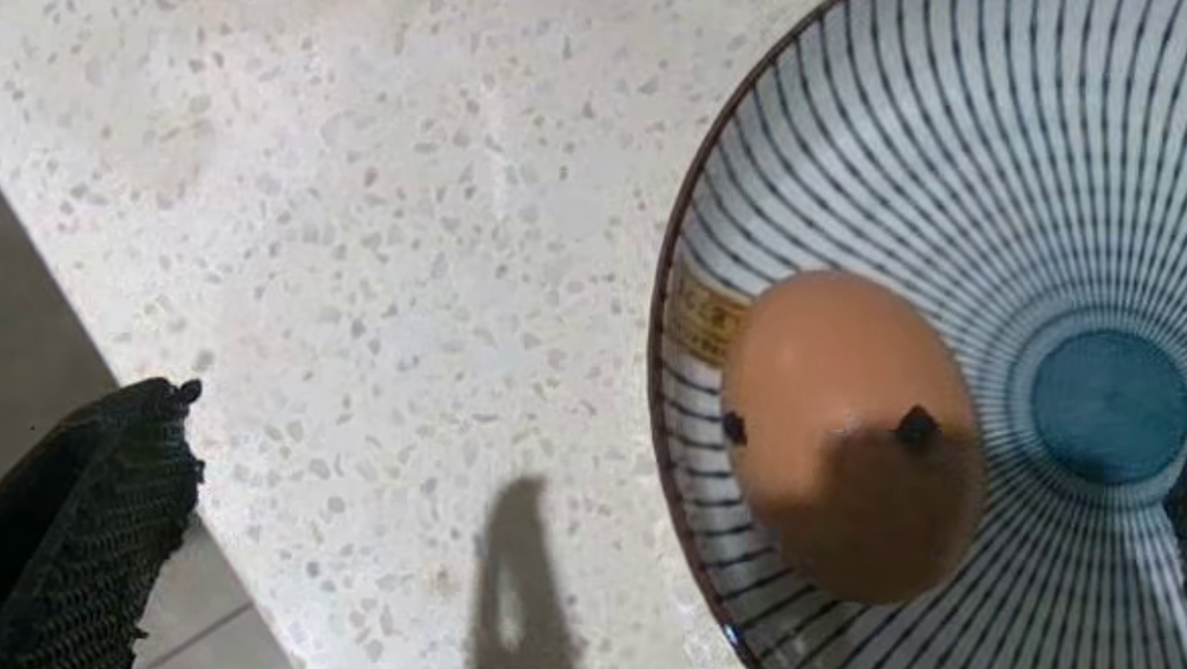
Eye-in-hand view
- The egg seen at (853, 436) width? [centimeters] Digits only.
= 3.9
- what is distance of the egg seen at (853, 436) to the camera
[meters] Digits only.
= 0.207
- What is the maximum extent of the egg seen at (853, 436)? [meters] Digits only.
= 0.056
